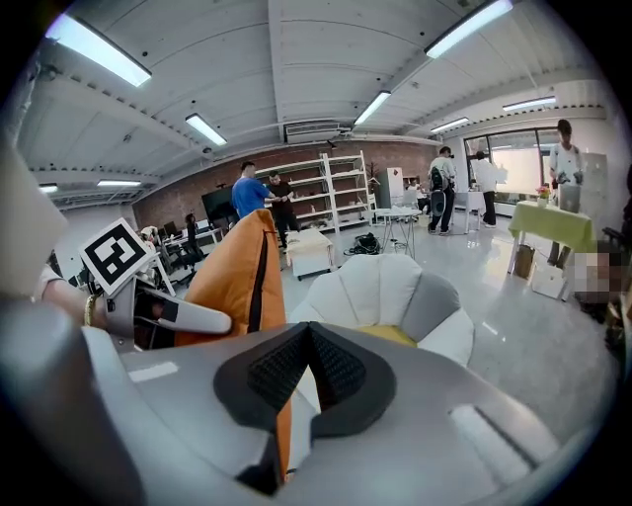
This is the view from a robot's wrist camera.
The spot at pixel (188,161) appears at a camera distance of 315 cm.
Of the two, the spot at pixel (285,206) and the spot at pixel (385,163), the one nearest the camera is the spot at pixel (285,206).
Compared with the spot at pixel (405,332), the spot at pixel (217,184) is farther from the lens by 297 cm.
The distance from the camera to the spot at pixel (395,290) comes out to 69 cm.
